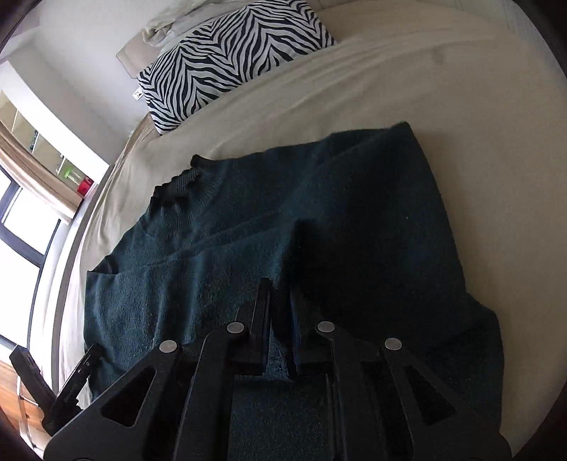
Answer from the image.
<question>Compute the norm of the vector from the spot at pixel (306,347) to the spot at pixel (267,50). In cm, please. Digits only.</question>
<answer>58.9</answer>
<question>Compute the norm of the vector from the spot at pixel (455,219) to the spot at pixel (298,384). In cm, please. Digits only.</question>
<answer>14.1</answer>
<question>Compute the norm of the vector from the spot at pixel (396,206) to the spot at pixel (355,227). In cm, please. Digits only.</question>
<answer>3.0</answer>
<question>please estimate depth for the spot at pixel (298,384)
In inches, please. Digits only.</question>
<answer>4.0</answer>
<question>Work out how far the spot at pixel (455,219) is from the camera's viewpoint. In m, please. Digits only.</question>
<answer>0.111</answer>
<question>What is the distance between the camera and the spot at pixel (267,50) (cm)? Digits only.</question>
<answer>40.1</answer>
